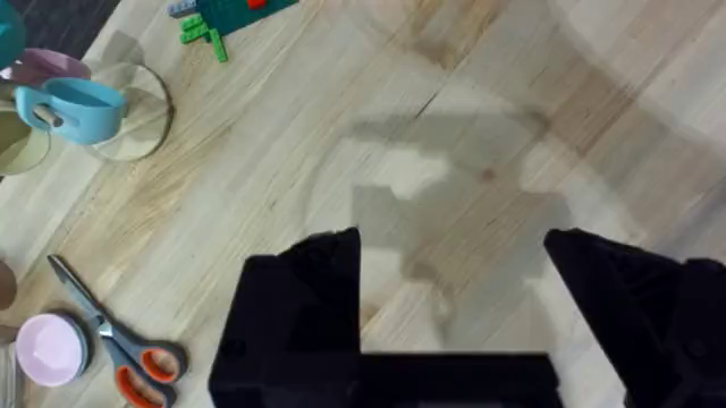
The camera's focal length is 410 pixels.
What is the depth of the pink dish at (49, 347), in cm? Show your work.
Real size ≈ 7.8 cm
Opposite edges: (49, 314), (49, 385)
Size in the image = 385 - 314 = 71 px
Distance = focal length · real size / size in the image = 410 · 7.8 / 71 = 45.0 cm
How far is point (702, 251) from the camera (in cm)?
34.7
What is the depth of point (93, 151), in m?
0.441
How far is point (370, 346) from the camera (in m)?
0.398
